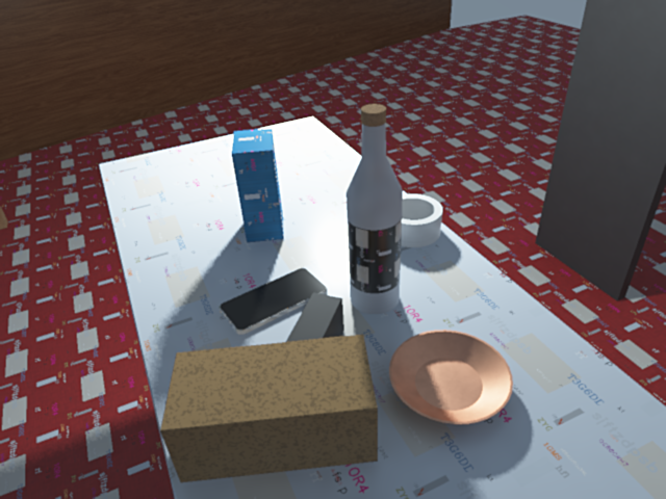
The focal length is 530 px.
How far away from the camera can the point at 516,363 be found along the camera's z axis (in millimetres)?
690

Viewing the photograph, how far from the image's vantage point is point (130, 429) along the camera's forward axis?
1709 millimetres

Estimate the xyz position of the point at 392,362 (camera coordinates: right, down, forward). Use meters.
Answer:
(0.076, 0.144, 0.672)

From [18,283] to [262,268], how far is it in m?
1.988

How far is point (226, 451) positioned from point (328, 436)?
108 mm

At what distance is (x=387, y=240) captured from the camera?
0.706 meters

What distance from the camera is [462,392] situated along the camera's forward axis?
2.137 ft

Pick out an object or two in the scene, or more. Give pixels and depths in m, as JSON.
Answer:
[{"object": "bottle", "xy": [374, 220], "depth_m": 0.684}, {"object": "plate", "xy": [451, 376], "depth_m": 0.672}, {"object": "box", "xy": [258, 184], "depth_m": 0.882}]

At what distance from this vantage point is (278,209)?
914 millimetres

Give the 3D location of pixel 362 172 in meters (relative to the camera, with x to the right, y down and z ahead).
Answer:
(0.038, -0.098, 0.667)

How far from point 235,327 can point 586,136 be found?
1.734m

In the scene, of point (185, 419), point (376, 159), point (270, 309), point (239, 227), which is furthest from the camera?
point (239, 227)

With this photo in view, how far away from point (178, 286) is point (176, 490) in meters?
0.359

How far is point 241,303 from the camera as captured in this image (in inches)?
31.60

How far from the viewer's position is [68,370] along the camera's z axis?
1.932 meters

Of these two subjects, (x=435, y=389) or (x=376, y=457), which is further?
(x=435, y=389)

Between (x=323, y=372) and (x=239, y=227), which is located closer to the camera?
(x=323, y=372)

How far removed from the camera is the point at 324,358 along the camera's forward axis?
588mm
